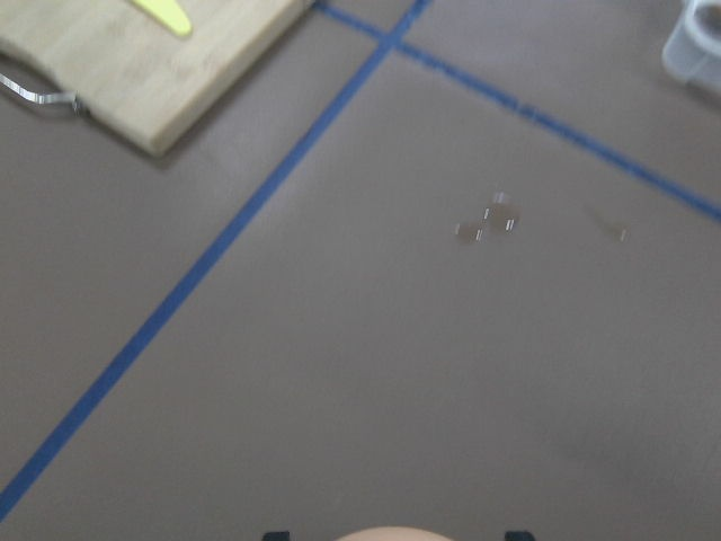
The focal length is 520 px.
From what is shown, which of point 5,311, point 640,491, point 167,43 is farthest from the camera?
point 167,43

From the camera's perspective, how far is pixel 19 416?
10.55 inches

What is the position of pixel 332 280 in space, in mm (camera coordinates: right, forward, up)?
(-16, 296, -4)

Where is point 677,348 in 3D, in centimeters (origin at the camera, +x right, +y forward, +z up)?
(17.7, 29.2, -4.2)

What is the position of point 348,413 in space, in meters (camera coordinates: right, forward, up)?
(-0.006, 0.272, -0.072)

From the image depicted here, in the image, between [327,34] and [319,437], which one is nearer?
[319,437]

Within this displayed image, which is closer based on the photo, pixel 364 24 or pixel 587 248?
pixel 587 248

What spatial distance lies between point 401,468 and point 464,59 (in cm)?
26.4

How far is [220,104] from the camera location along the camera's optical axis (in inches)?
13.26

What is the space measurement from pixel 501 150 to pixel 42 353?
0.952 ft

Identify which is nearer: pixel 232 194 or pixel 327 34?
pixel 232 194

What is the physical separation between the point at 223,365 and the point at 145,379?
0.041 m

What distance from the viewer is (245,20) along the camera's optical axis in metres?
0.353

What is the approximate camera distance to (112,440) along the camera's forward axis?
266 mm

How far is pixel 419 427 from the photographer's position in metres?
0.270

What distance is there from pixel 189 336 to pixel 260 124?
140 millimetres

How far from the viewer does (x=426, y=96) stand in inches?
13.43

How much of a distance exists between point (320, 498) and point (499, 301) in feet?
0.465

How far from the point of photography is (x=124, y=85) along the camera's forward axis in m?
0.336

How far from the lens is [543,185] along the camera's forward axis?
0.323 meters

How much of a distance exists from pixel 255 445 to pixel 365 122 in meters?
0.203

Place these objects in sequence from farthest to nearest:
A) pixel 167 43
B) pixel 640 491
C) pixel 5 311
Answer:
pixel 167 43 → pixel 5 311 → pixel 640 491

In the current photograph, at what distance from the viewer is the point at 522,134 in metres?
0.336
